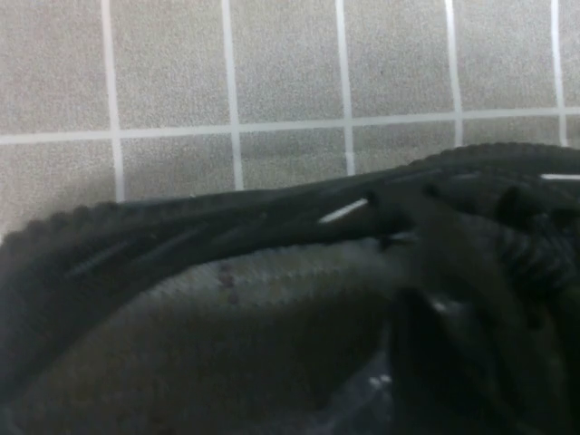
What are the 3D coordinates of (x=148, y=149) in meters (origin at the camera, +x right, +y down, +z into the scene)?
(-0.045, -0.025, 0.182)

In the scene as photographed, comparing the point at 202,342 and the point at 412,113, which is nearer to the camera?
the point at 202,342

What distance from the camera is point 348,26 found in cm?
19.1

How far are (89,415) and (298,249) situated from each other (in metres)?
0.077

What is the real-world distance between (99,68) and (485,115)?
0.440ft

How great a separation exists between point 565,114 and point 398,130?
2.47 inches

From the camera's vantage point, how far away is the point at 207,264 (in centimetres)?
16.7

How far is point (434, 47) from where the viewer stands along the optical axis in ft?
0.637

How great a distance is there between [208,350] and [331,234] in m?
0.051

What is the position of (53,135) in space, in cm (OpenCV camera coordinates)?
(-7.4, -2.9, 17.8)

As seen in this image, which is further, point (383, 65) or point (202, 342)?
point (383, 65)

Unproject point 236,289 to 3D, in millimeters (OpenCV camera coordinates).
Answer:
(-14, 20, 170)

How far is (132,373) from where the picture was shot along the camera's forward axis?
0.160 metres

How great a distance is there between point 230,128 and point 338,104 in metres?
0.038

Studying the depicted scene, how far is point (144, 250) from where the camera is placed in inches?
6.14

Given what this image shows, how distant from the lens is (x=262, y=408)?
0.541 ft

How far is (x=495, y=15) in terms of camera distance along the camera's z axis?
0.197m

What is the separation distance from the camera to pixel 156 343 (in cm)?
16.2

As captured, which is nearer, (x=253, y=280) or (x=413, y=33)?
(x=253, y=280)

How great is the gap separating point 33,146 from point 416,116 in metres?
0.129

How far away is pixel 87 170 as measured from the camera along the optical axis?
0.589 feet
